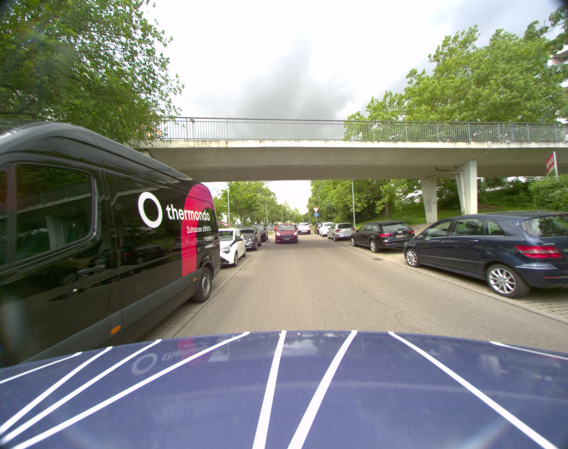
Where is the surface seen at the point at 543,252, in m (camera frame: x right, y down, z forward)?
(4.25, 0.45, 3.40)

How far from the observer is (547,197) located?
8.24m

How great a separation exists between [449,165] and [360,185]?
16962 mm

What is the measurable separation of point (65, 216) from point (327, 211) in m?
41.0

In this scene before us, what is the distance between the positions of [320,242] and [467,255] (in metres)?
13.0

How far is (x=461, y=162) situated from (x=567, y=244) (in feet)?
40.2

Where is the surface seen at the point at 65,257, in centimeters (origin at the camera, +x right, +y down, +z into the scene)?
(-180, 28, 172)

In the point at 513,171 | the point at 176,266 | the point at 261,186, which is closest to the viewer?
the point at 176,266

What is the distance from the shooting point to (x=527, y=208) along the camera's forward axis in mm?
11180

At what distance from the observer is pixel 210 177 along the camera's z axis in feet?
45.5

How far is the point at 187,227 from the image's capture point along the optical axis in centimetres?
368

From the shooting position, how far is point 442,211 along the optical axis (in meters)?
27.9

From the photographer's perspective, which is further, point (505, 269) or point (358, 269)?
point (358, 269)

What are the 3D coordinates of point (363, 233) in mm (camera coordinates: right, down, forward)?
(4206, 465, 10988)

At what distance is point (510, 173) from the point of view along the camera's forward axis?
16635mm

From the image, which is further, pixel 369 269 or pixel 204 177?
pixel 204 177

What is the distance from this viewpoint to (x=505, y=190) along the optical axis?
27196 mm

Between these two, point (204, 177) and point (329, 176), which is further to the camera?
point (329, 176)

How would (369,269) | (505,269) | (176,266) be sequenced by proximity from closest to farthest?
(176,266)
(505,269)
(369,269)

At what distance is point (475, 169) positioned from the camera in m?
15.6

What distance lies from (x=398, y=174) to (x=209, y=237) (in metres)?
15.3

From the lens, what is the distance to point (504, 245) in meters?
3.86

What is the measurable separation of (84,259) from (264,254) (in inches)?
403
